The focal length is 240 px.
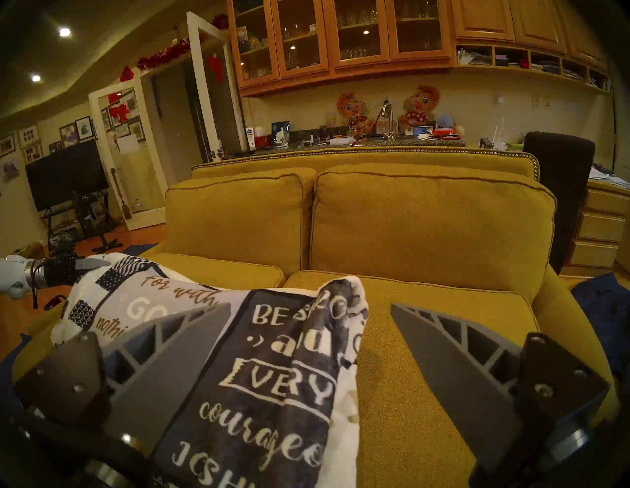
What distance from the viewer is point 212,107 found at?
6.244 ft

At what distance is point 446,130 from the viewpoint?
138.5 centimetres

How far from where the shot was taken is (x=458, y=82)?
5.200 ft

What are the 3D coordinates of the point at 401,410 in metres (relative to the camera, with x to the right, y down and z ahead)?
(0.121, 0.226, 0.289)

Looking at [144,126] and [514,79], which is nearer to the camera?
[514,79]

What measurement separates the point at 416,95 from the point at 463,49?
0.503 m

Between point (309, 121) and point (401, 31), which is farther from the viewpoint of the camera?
point (309, 121)

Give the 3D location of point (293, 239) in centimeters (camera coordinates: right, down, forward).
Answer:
(-5.3, -0.5, 72.7)

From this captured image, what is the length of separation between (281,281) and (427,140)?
1.317 meters

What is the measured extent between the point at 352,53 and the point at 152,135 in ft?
9.227

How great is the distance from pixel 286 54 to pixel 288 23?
24.4 cm

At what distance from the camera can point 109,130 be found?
9.520 feet

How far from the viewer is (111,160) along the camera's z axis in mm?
2981

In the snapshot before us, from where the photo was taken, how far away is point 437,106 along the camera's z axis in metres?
1.728

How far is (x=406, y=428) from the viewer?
0.267m

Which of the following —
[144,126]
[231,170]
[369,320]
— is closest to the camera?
[369,320]

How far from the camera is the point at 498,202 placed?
50.2cm

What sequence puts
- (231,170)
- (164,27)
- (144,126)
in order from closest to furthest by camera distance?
(231,170) → (164,27) → (144,126)

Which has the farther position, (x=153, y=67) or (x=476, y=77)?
(x=153, y=67)

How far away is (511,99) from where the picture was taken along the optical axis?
147.0 cm

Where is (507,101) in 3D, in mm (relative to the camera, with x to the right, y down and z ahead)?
(1488, -1057, 1486)

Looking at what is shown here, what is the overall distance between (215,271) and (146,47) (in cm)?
360.8

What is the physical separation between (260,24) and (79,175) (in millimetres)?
3471
